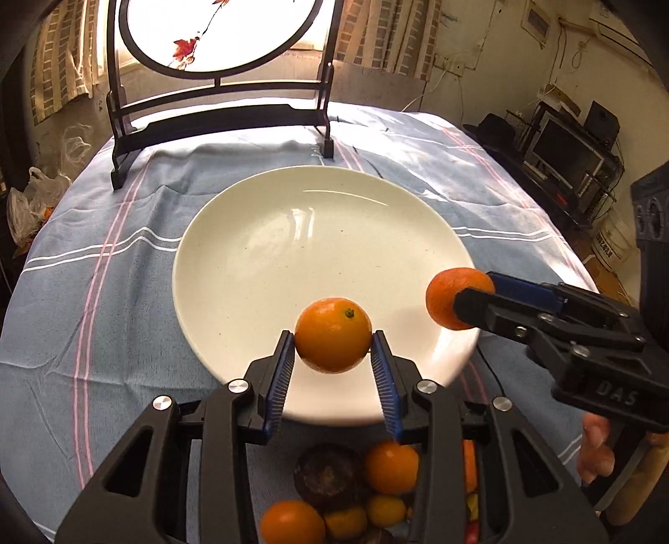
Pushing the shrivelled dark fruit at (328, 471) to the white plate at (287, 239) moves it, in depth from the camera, farther
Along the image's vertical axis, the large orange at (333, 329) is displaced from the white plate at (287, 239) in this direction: down.
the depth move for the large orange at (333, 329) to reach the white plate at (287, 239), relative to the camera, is farther
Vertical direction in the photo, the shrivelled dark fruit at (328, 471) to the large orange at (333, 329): up.
